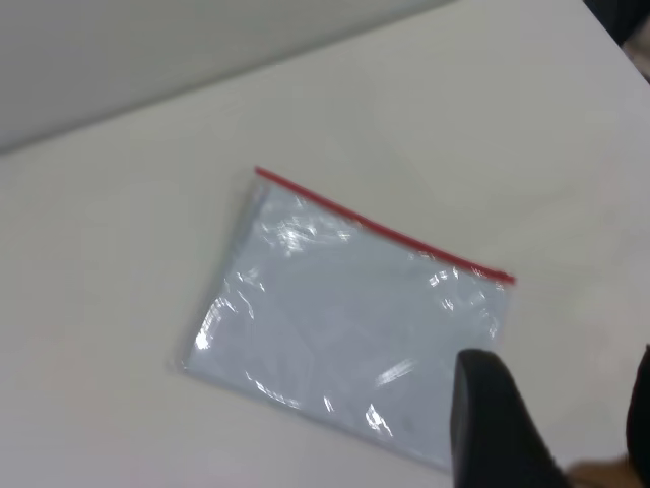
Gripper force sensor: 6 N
Figure out whether the spot at pixel 37,317 or the spot at pixel 140,101 is nearer the camera. Reply in plain English.
The spot at pixel 37,317 is in front.
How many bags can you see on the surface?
Just one
how far away is the bag at 345,316 from the camera in this shot
Reply in plain English.
67.0 cm, roughly.
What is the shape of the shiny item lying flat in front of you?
Rectangular
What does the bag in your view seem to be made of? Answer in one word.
Plastic
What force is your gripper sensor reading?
6 N
